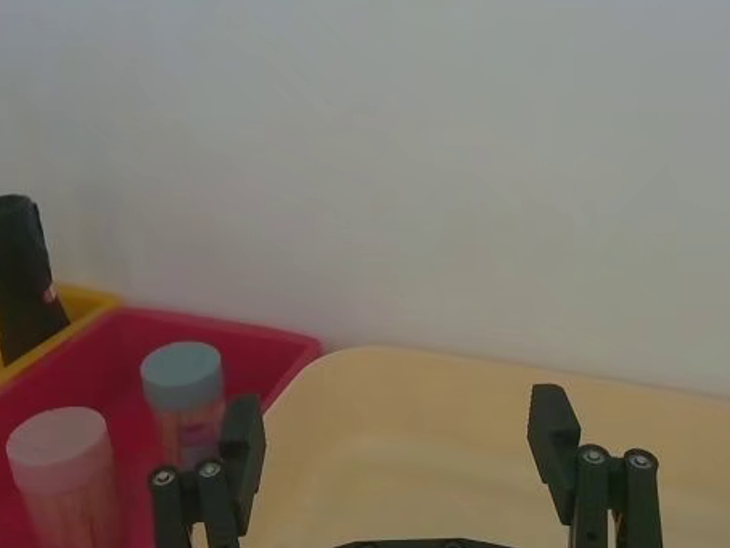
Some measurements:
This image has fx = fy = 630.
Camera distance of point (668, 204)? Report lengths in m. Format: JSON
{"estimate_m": 0.34}

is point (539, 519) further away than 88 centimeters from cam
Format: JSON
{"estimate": false}

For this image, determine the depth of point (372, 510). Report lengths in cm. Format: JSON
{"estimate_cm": 39}

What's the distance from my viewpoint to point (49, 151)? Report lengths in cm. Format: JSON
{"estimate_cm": 48}

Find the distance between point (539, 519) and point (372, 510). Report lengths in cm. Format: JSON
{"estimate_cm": 10}

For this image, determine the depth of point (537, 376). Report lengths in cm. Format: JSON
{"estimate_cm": 40}

